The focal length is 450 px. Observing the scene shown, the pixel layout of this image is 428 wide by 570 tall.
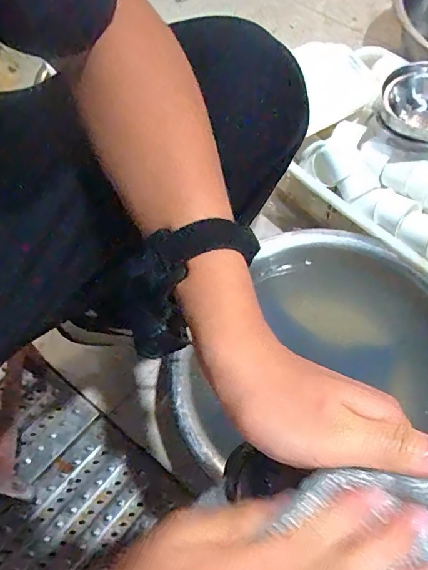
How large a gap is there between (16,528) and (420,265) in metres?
0.769

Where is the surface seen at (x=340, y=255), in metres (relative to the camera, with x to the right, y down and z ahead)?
(0.225, -0.051, 0.763)

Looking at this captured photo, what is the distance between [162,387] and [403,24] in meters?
1.042

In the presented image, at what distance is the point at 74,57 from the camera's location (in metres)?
0.305

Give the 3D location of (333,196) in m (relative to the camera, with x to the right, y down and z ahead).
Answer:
(0.216, -0.156, 0.784)

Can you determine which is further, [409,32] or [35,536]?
[409,32]

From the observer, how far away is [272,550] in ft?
0.624

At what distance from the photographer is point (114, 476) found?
2.470 ft

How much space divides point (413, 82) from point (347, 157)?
175 mm

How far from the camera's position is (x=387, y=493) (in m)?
0.208

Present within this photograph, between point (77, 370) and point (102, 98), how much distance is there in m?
0.625

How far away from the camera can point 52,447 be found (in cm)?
79.0

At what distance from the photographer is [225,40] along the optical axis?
1.291ft

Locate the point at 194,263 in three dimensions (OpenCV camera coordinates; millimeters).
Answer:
(-9, -11, 256)

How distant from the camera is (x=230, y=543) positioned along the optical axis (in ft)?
0.648

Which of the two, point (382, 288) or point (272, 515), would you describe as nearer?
point (272, 515)

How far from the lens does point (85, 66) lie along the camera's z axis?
30.5 centimetres

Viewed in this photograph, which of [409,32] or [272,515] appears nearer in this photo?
[272,515]

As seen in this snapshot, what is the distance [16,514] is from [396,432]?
2.393ft

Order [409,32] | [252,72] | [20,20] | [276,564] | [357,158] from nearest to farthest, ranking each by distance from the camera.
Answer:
[276,564]
[20,20]
[252,72]
[357,158]
[409,32]

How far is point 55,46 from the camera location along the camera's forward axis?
307mm

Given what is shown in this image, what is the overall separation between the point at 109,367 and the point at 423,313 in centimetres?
55.6

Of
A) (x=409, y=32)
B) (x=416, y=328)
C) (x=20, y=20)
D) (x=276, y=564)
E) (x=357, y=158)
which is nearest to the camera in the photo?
(x=276, y=564)
